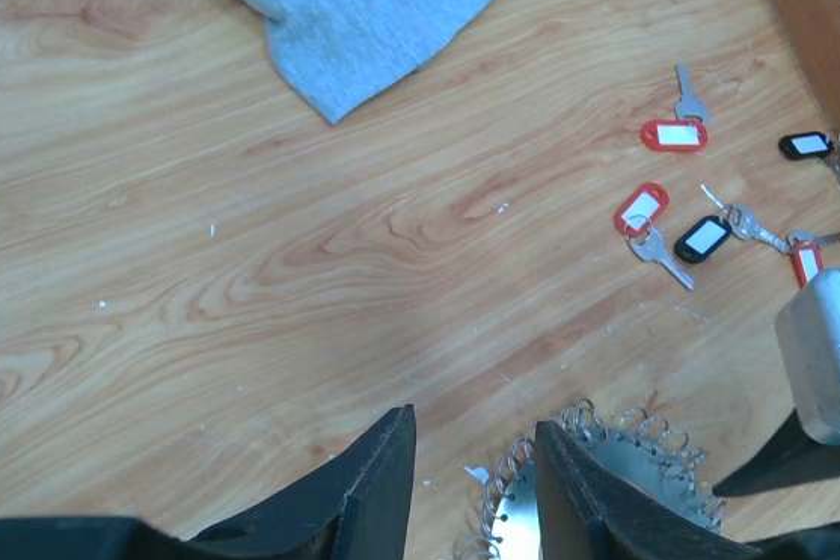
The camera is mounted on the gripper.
Could you tell me how far to the left or right the grey cloth located at (x=346, y=43) is from the fingers? Use cm.
=> Left 7.9 centimetres.
Camera view: the red-tagged key located at (x=647, y=204) left or right of the gripper?
=> Right.
How much further along its pointing direction must the tool tip go to reach the level of the red-tagged key located at (x=647, y=204)? Use cm.
=> 24.5 centimetres.
